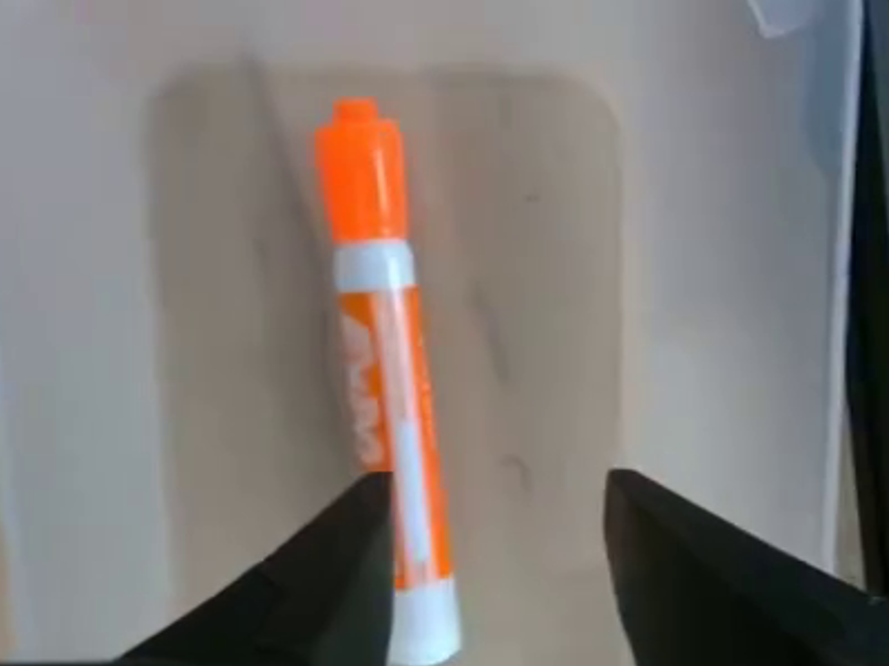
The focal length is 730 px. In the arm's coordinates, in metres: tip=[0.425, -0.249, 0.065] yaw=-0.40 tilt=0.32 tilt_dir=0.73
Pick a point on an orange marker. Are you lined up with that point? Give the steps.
Orange marker: pixel (356, 144)
Where the gripper would land: (449, 444)
Gap right in the picture ≈ -0.023 m
Gap up in the picture ≈ 0.064 m
Picture right, in the arm's axes = (cos(yaw), sin(yaw)) = (cos(-0.40), sin(-0.40)) = (0.921, -0.389)
Picture up, in the arm's axes = (-sin(yaw), cos(yaw)) = (0.389, 0.921)
Move = gap right · picture right + gap up · picture up = -0.023 · (0.921, -0.389) + 0.064 · (0.389, 0.921) = (0.004, 0.068) m
New position = tip + move = (0.425, -0.249) + (0.004, 0.068) = (0.429, -0.181) m
Distance to move = √(0.004² + 0.068²) = 0.068 m
Lined up (within 0.02 m)? 0.068 ≥ 0.02, so no
